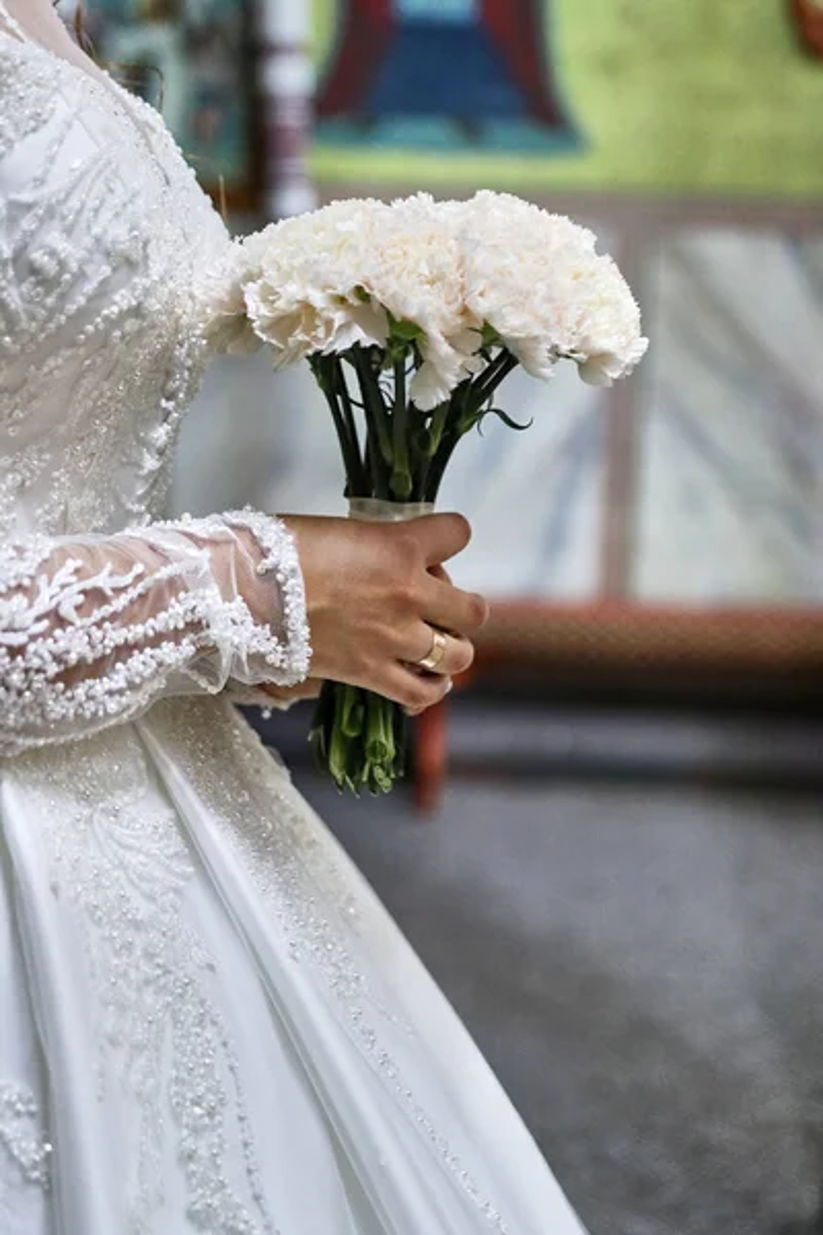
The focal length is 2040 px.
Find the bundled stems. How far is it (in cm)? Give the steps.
Pixel: (385, 476)
Edge pixels: (352, 789), (410, 344)
Apparent span = √((410 - 352)² + (789 - 344)²) = 449 px
Physical span ≈ 21.7 cm
Depth = focal length · physical span / apparent span = 2040 · 21.7 / 449 = 98.6 cm
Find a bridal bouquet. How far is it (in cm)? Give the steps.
Pixel: (418, 361)
Edge pixels: (324, 764), (459, 204)
Apparent span = √((459 - 324)² + (764 - 204)²) = 576 px
Physical span ≈ 26.2 cm
Depth = focal length · physical span / apparent span = 2040 · 26.2 / 576 = 92.8 cm
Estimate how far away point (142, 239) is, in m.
0.941
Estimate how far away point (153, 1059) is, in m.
0.928
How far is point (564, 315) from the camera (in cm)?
92.5
